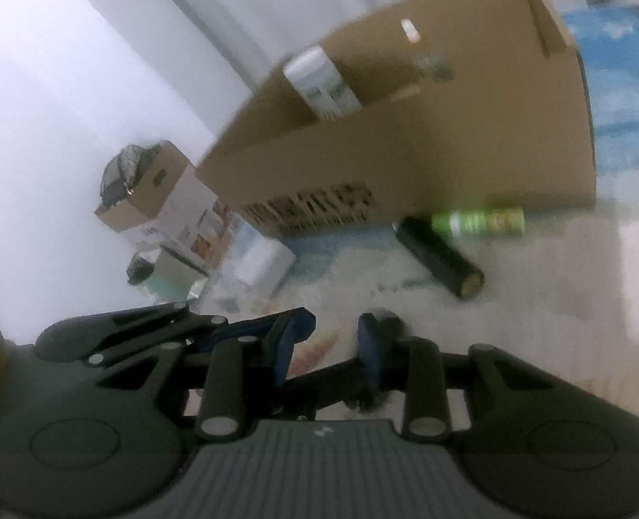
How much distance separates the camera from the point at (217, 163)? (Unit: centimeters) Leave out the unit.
27.8
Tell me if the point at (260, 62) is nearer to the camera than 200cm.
Yes.
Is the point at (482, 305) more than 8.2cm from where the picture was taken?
Yes.
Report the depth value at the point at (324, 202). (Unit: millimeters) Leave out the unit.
279
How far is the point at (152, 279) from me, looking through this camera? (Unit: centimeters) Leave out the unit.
124.3
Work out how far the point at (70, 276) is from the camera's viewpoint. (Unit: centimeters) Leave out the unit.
122.1
